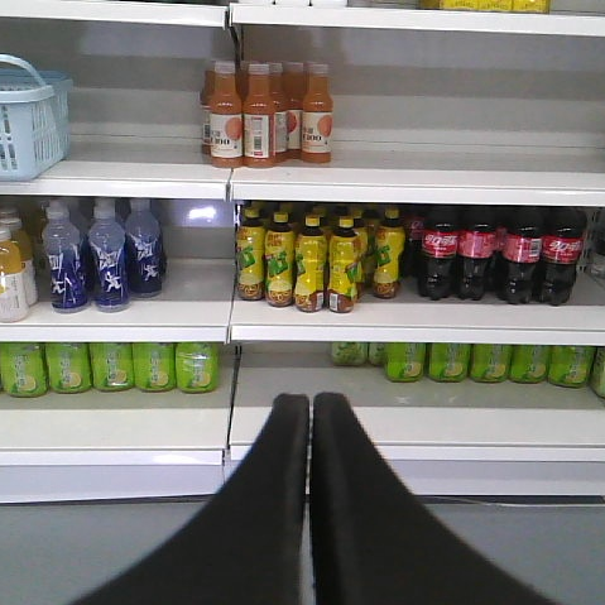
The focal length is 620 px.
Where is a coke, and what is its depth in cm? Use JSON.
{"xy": [441, 234], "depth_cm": 135.9}
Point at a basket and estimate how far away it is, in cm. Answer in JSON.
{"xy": [0, 120], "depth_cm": 104.6}
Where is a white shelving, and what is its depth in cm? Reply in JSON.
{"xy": [191, 310], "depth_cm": 134.1}
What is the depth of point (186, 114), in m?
1.442
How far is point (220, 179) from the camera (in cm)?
117.1
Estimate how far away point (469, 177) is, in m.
1.252
